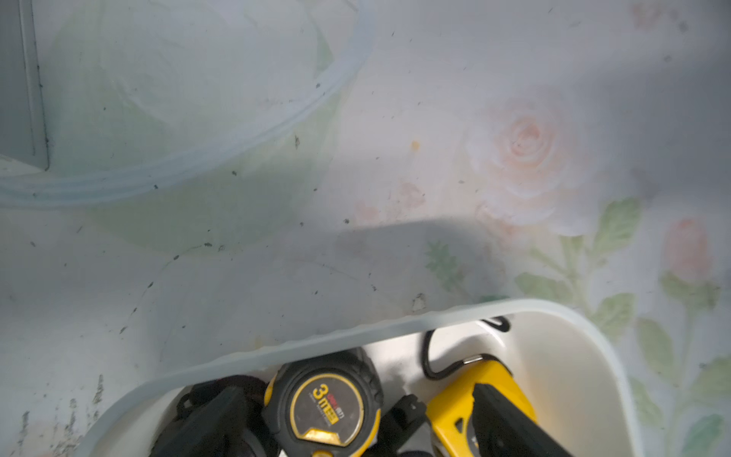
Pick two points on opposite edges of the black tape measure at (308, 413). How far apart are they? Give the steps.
Real size: about 6.2 cm
Opposite edges: (265, 423), (382, 396)
Size in the image = sqrt((382 - 265)^2 + (423 - 396)^2) = 120 px
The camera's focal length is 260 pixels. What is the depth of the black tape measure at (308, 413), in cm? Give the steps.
Distance = focal length * real size / size in the image = 260 * 6.2 / 120 = 13.4 cm
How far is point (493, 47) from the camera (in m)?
0.196
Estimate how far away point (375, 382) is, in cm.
13.8
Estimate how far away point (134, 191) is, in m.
0.164
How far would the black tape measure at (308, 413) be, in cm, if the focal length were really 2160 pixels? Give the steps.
Distance = focal length * real size / size in the image = 2160 * 6.2 / 120 = 111.6 cm
